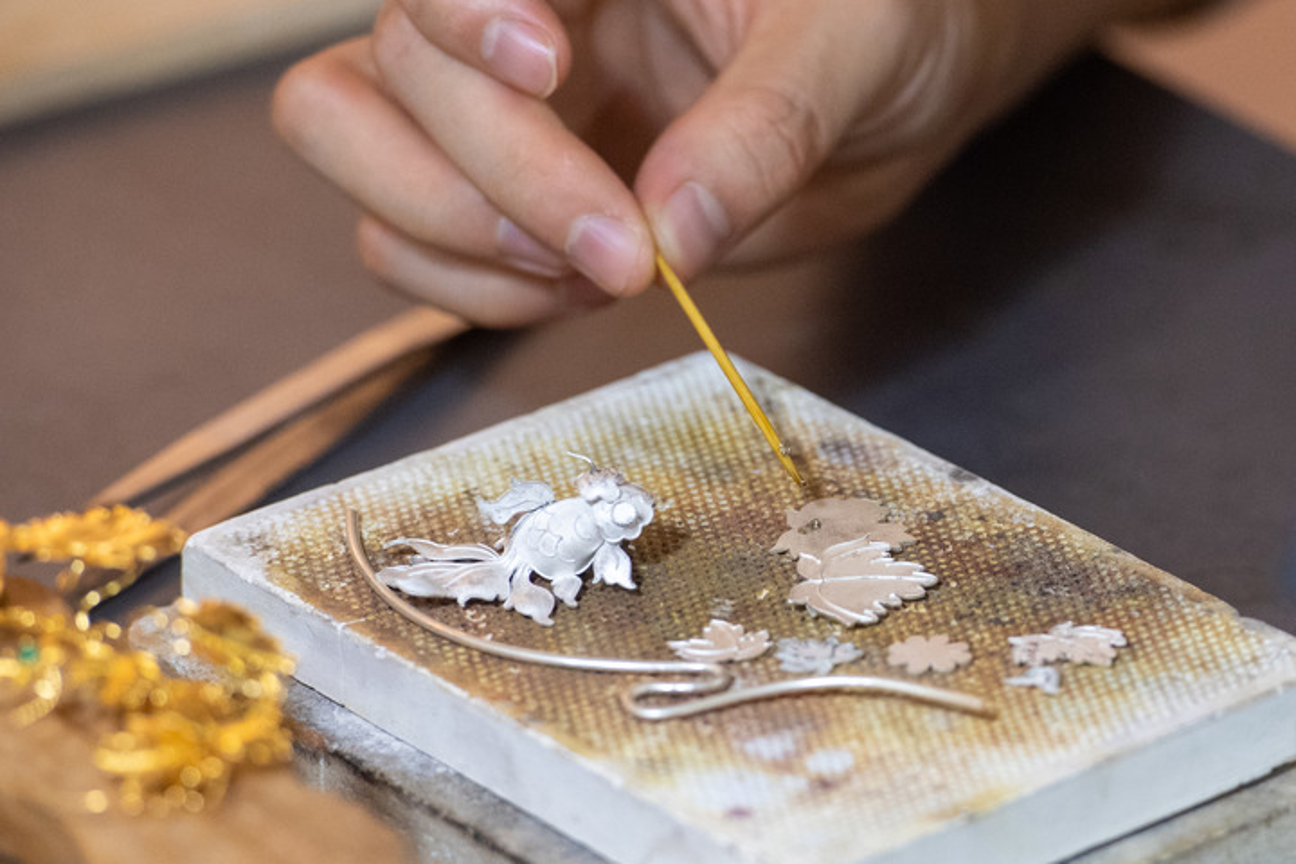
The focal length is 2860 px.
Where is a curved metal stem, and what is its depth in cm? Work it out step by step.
Location: (697, 672)
Edges: (362, 575), (989, 715)
Apparent size = √((989 - 362)² + (715 - 575)²) = 642 px
Actual size ≈ 10.5 cm
Depth = focal length · actual size / apparent size = 2860 · 10.5 / 642 = 46.8 cm
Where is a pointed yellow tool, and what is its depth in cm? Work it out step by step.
Location: (728, 368)
Edges: (657, 252), (803, 485)
Apparent size = √((803 - 657)² + (485 - 252)²) = 275 px
Actual size ≈ 5.3 cm
Depth = focal length · actual size / apparent size = 2860 · 5.3 / 275 = 55.1 cm
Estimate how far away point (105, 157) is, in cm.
75.6
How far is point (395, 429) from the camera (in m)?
0.628
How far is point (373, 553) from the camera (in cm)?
50.8
